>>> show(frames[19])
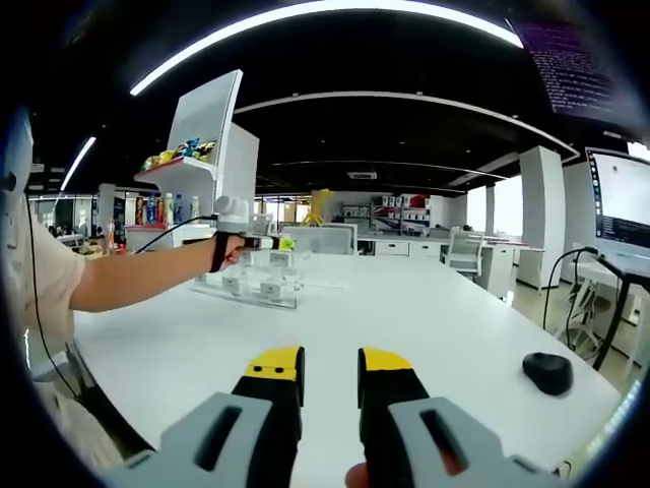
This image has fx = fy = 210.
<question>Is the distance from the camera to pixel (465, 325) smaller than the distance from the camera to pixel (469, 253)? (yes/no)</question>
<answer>yes</answer>
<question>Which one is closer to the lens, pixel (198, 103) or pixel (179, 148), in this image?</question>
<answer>pixel (179, 148)</answer>
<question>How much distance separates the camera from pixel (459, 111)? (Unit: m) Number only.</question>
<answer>2.451</answer>
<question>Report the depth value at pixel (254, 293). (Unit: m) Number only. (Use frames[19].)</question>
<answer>0.469</answer>
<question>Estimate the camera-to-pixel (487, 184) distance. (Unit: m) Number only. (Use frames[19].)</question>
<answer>4.711</answer>
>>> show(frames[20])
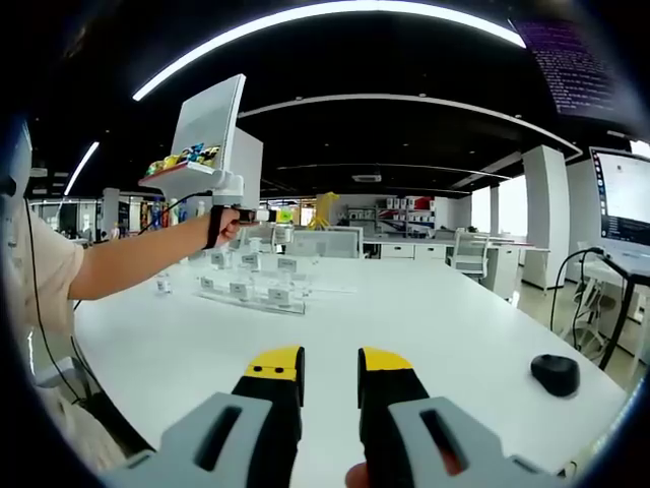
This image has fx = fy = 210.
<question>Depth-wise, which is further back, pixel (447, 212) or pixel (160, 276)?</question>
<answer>pixel (447, 212)</answer>
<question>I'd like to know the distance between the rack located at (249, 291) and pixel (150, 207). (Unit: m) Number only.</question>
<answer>1.377</answer>
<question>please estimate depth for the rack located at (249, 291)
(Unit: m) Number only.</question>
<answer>0.478</answer>
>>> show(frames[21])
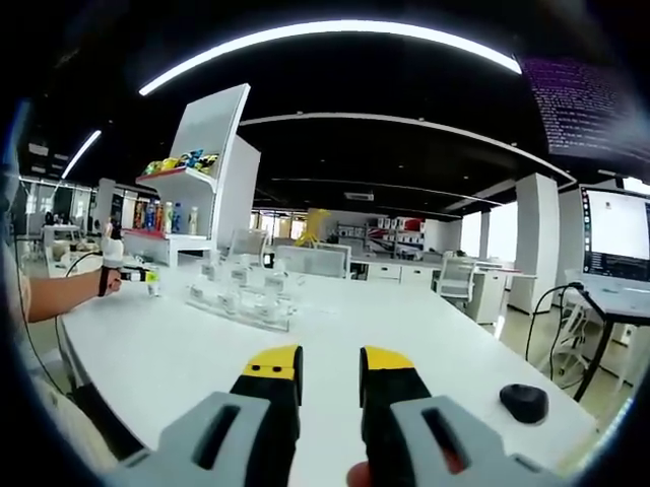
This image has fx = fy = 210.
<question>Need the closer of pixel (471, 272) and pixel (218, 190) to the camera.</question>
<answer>pixel (218, 190)</answer>
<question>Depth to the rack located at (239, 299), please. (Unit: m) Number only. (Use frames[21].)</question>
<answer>0.488</answer>
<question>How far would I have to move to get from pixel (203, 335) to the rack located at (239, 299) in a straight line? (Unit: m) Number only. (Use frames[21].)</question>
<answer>0.145</answer>
